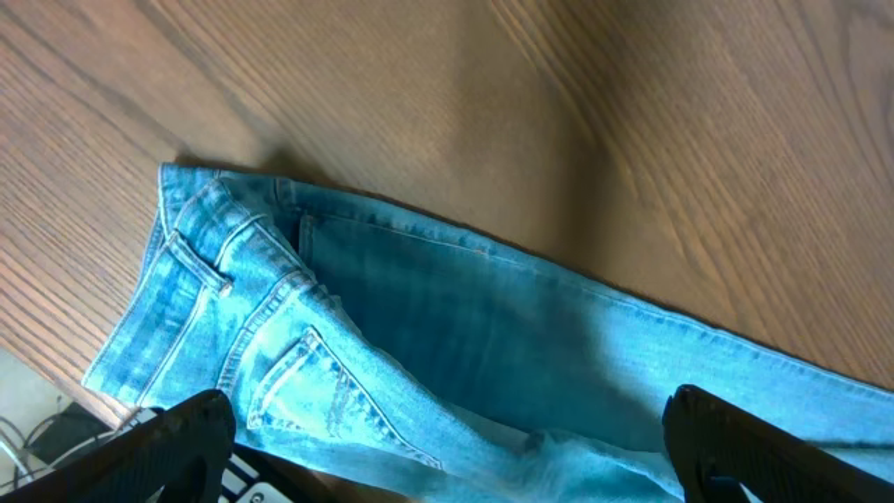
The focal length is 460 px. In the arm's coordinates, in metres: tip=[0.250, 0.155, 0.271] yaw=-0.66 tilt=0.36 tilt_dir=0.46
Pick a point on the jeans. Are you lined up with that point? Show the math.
Jeans: pixel (439, 369)
Going straight down, the gripper lands at: (392, 245)
Error right in the picture ≈ 0.039 m
Error up in the picture ≈ -0.109 m
Picture right, in the arm's axes = (cos(yaw), sin(yaw)) = (cos(-0.66), sin(-0.66)) = (0.790, -0.613)
Picture up, in the arm's axes = (-sin(yaw), cos(yaw)) = (0.613, 0.790)
Move = error right × picture right + error up × picture up = 0.039 × (0.790, -0.613) + (-0.109) × (0.613, 0.790) = (-0.036, -0.110) m
Goal = tip + move = (0.250, 0.155) + (-0.036, -0.110) = (0.214, 0.045) m
Length of the move = √((-0.036)² + (-0.110)²) = 0.116 m
Lined up (within 0.02 m)? 0.116 ≥ 0.02, so no
